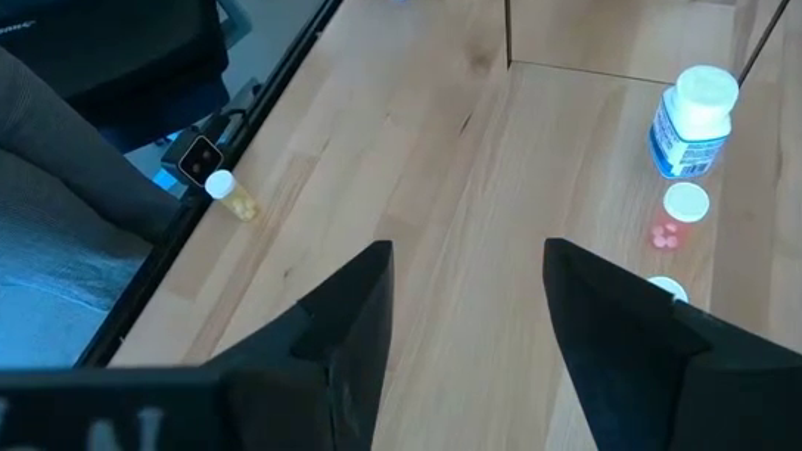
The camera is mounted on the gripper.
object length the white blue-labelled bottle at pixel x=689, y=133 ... 9 cm
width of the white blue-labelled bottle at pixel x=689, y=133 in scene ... 5 cm
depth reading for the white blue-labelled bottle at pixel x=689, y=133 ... 34 cm
